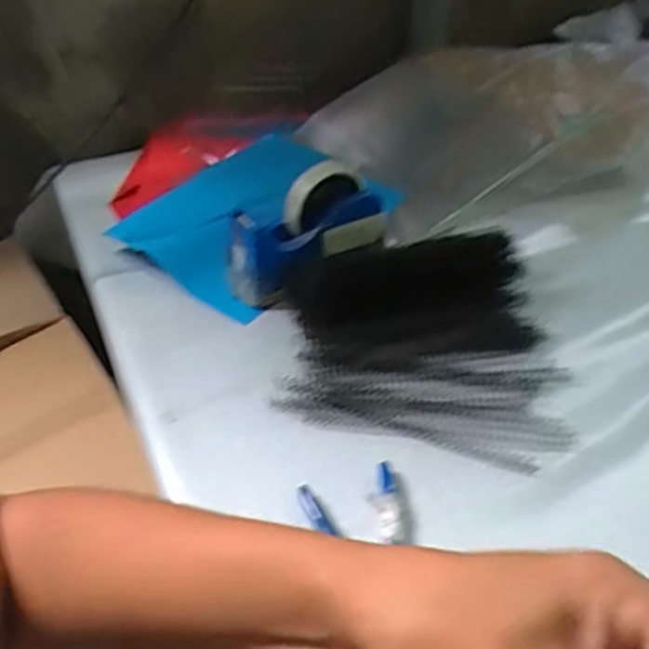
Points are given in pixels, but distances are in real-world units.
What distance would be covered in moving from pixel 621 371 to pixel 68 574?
496 millimetres

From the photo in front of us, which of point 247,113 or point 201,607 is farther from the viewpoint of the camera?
point 247,113

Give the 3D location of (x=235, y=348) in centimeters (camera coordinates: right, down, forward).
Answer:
(-7.9, 2.1, 61.1)

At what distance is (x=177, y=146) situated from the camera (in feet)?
2.804

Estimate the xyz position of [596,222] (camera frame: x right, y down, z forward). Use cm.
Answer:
(32.5, -12.2, 82.3)

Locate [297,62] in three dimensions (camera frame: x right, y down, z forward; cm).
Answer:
(-4.1, -38.7, 101.9)

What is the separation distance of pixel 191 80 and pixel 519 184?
414mm

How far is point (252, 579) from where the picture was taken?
24.8 cm

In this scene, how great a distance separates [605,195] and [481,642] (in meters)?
0.711

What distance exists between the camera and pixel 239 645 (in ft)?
0.864

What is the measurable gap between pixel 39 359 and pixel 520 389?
0.534m

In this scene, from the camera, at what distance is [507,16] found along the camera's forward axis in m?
1.165

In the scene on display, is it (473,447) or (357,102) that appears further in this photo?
(357,102)

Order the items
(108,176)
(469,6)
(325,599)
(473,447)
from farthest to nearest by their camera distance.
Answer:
(469,6)
(108,176)
(473,447)
(325,599)

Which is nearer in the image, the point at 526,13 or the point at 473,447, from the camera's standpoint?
the point at 473,447

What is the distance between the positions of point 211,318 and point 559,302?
336 mm

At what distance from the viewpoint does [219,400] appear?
22.37 inches

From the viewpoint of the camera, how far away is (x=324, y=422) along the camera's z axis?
1.849 ft

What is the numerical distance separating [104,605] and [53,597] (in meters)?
0.026

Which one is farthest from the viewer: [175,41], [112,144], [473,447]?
[112,144]

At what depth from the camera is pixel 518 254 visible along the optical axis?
68.8 cm

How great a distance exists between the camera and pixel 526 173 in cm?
78.3

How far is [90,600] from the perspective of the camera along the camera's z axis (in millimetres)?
279
